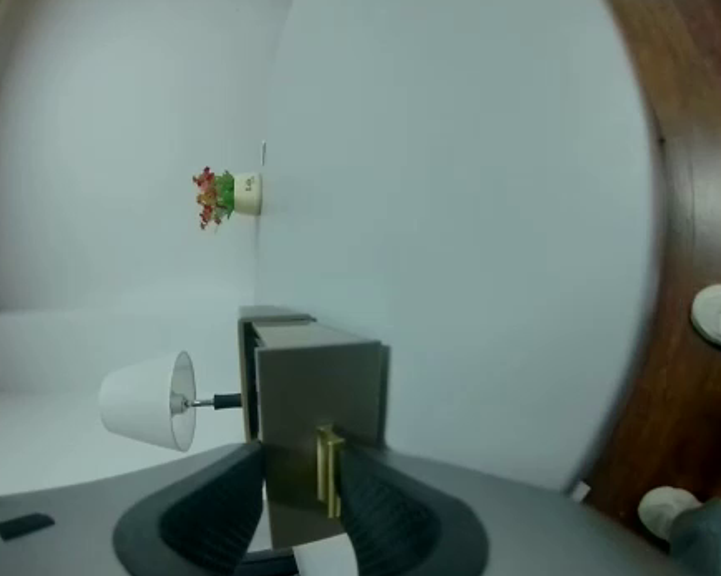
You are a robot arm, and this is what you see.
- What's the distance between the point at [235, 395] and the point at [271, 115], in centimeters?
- approx 61.3 cm
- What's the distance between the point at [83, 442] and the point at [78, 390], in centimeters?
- approx 42.7 cm
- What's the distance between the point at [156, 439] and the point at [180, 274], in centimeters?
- approx 83.1 cm
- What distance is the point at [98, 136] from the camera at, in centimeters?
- Its depth is about 69.6 cm.
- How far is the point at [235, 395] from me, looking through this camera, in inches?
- It's about 17.2 in away.
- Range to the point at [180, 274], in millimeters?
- 915 mm.
